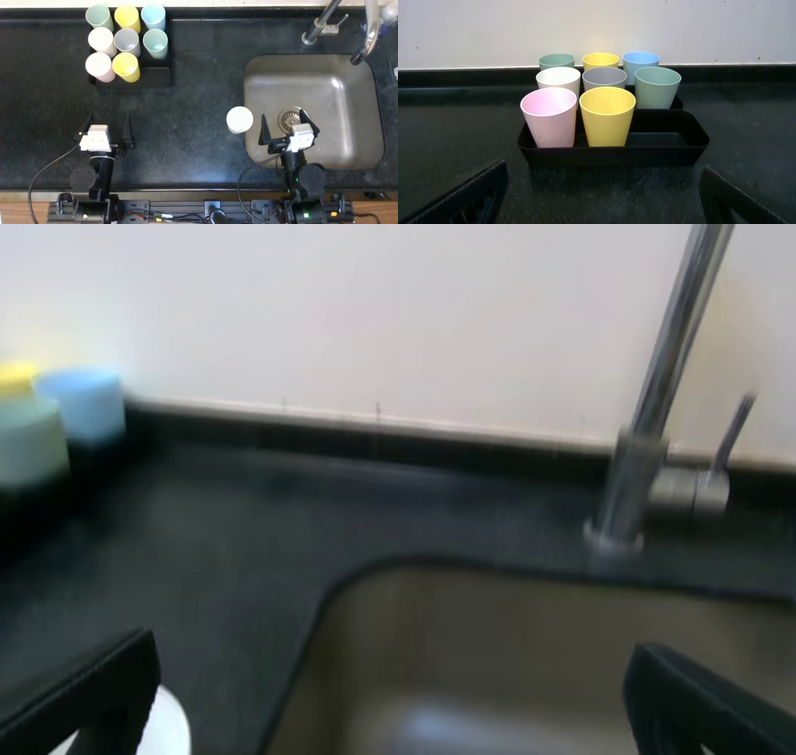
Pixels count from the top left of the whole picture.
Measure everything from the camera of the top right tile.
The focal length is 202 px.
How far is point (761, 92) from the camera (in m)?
0.48
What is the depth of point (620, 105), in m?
0.30
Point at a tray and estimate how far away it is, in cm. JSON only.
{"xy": [666, 135], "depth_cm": 34.4}
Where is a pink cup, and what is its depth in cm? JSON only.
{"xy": [549, 116], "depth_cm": 25.0}
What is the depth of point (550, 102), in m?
0.31
